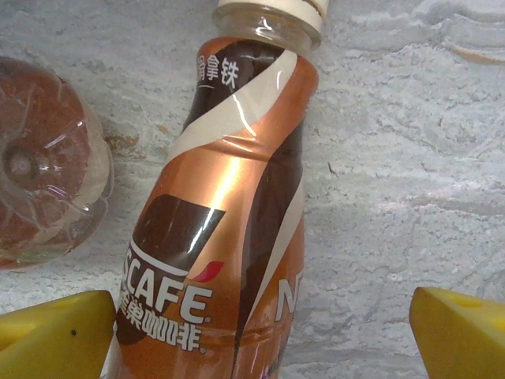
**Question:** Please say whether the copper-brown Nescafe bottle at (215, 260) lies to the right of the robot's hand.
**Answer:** nope

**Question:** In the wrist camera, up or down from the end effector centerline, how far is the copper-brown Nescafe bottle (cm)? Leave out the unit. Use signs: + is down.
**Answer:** -2.3

